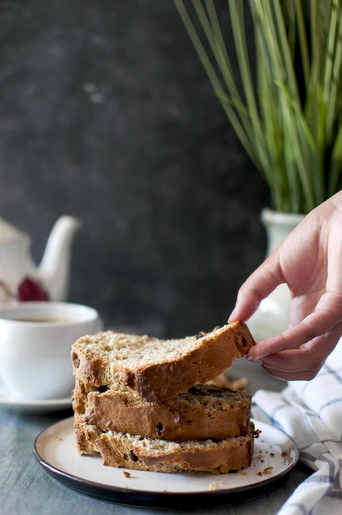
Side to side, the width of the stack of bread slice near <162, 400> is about 12.0 cm.
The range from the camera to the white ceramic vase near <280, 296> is 71.3 cm.
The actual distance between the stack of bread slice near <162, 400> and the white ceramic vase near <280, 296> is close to 23.1 cm.
